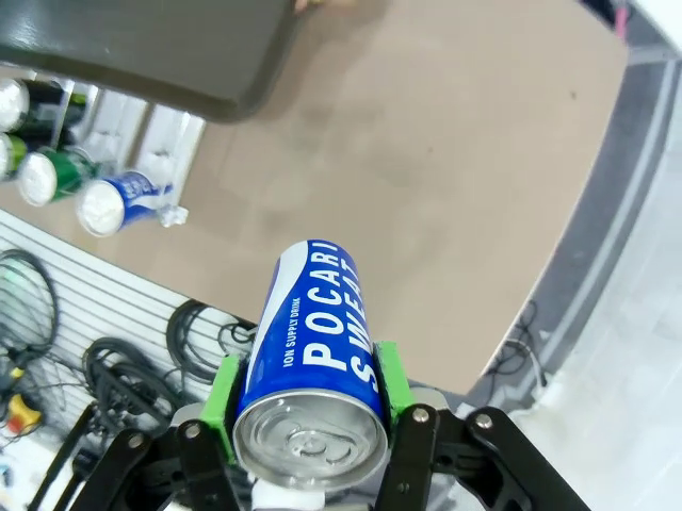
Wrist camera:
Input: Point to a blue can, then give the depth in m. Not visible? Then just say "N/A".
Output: 310,347, 0.119 meters
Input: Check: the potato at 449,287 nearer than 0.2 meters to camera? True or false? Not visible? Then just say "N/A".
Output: N/A
